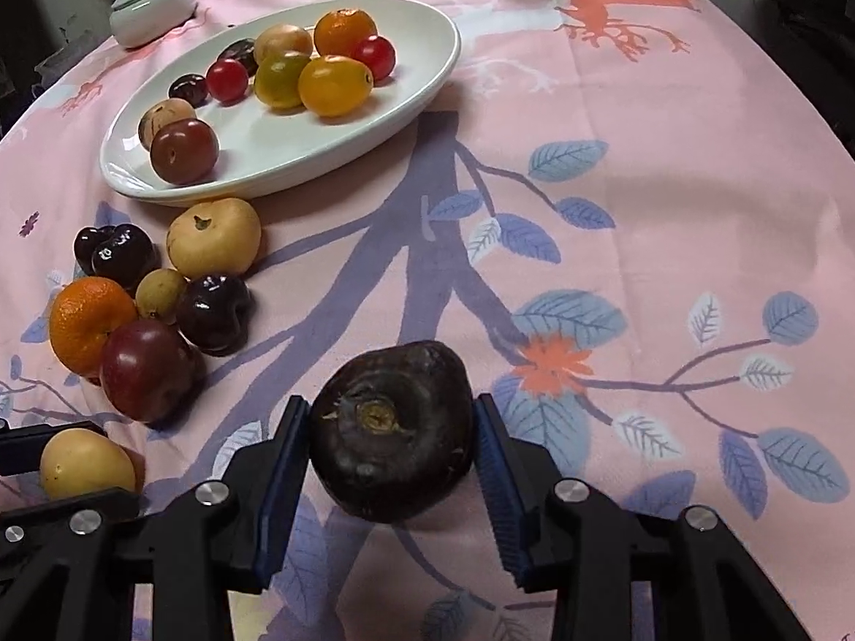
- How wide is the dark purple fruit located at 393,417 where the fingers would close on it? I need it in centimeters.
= 4
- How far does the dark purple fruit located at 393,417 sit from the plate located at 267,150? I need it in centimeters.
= 20
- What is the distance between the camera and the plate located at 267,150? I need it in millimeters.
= 250
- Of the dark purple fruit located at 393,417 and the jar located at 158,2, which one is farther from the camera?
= jar
